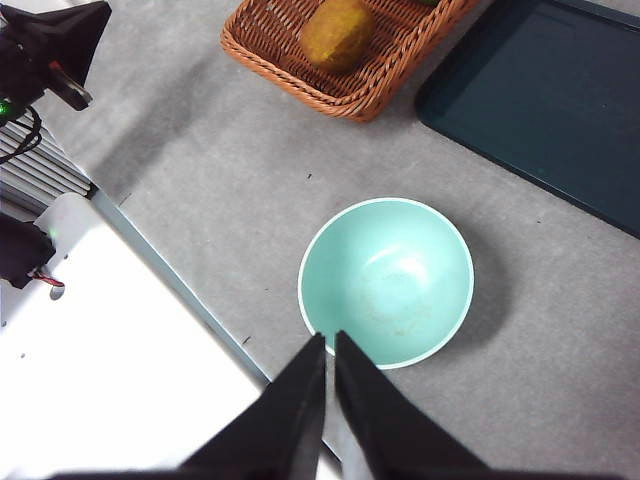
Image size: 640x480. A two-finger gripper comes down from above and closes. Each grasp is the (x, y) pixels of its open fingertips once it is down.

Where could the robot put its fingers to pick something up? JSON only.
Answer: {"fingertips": [[404, 274], [467, 231]]}

